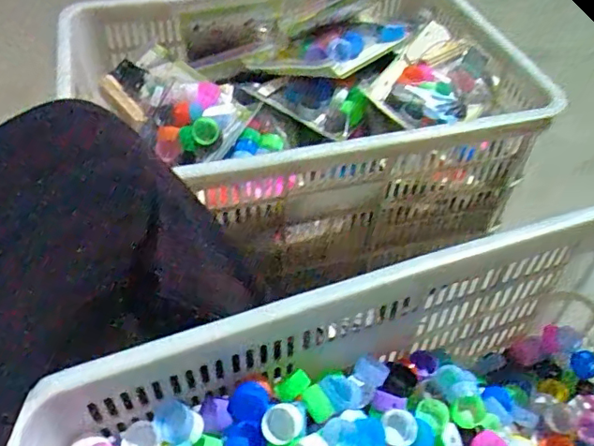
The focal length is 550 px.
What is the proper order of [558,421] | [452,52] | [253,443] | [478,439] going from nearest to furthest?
[253,443] → [478,439] → [558,421] → [452,52]

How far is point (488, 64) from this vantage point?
76.2cm

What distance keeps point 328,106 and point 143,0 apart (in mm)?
328

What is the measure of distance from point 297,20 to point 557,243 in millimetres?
463

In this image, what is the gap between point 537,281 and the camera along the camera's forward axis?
60.0 cm

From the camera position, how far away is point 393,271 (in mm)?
491

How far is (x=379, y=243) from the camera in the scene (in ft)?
2.54

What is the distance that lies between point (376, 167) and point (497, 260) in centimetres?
19.0

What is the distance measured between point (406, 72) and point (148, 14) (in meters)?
0.41

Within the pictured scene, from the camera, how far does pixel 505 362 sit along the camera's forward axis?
0.69 m

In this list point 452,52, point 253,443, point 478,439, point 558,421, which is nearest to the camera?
point 253,443

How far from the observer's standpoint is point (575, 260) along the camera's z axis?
58.7 centimetres

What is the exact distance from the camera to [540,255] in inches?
21.84

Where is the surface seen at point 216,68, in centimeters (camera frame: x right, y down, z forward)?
(-11.6, -22.3, 79.0)

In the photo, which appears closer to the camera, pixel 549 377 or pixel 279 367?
pixel 279 367

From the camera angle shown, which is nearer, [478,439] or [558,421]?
[478,439]

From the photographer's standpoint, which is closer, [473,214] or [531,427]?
[531,427]

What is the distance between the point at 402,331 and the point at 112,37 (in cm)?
62.4

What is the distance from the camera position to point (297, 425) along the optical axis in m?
0.48

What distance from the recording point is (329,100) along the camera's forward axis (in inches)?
28.80

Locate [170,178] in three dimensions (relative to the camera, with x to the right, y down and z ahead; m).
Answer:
(-0.116, -0.041, 0.501)

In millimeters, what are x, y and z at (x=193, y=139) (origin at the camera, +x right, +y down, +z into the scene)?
(-130, -105, 687)

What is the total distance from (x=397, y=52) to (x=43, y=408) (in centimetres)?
61.3
